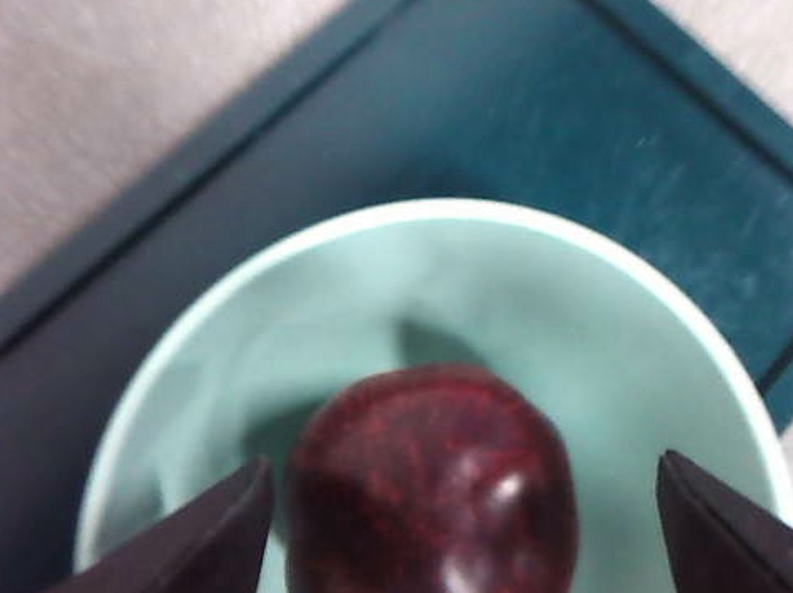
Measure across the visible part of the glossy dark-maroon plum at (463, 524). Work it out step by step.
Physical span ≈ 5.5 cm
Opposite edges: (288, 529), (577, 522)
Apparent span = sqrt((577 - 288)^2 + (529 - 522)^2) = 289 px
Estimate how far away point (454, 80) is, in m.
0.21
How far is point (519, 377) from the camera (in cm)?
19.0
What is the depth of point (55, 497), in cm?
17.6
